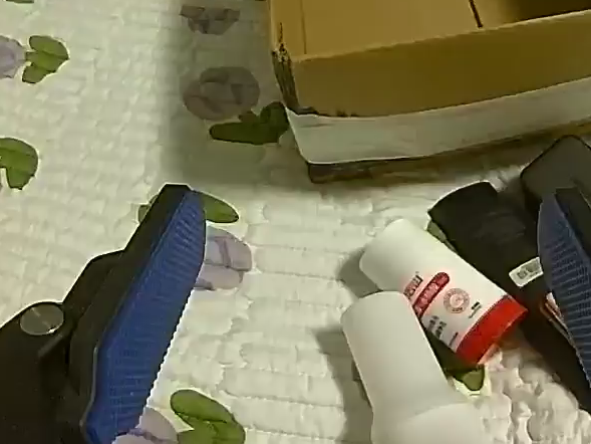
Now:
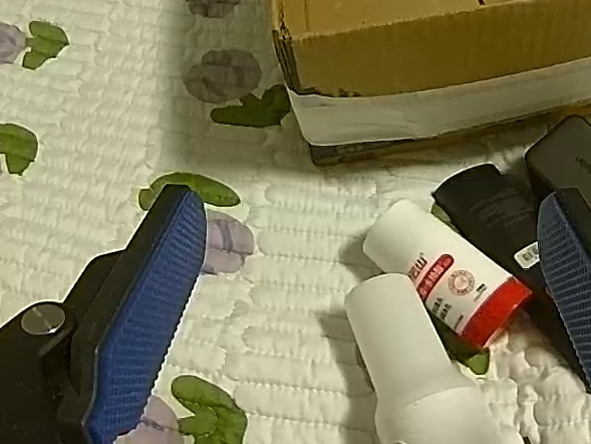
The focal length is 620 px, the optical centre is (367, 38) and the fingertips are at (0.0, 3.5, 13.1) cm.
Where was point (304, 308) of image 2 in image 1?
[300, 325]
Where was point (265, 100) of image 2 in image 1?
[263, 118]
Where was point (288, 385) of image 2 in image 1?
[284, 400]
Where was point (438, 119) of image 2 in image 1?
[435, 138]
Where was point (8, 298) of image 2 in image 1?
[8, 310]
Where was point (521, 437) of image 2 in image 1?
out of view
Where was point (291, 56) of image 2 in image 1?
[289, 76]
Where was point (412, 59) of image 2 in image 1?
[409, 79]
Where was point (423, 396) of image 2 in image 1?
[418, 412]
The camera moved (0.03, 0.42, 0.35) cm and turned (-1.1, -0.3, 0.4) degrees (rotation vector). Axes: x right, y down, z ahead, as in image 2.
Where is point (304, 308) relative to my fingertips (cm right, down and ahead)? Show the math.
In image 1: (300, 325)
Lens distortion: too large to triangulate
Depth by eye ≈ 25.8 cm
Right of the camera ≈ -2.8 cm
Down from the camera ≈ 12.1 cm
Offset = (right, down, depth) − fingertips = (-2.8, 12.1, 25.8) − (0.0, 3.5, 13.1) = (-2.8, 8.6, 12.7) cm
Between the fingers? no
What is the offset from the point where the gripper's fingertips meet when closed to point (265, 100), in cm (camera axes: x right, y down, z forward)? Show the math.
In image 1: (263, 118)
Lens distortion: small
With the camera's turn undone = (263, 118) rotated by (1.1, 0.3, -0.4) degrees = (267, 107)
Disparity in y = 107 − 100 = 7 px, too small to triangulate
Depth by eye ≈ 36.2 cm
Right of the camera ≈ -6.1 cm
Down from the camera ≈ 3.7 cm
Offset = (right, down, depth) − fingertips = (-6.1, 3.7, 36.2) − (0.0, 3.5, 13.1) = (-6.1, 0.2, 23.1) cm
Between the fingers? no
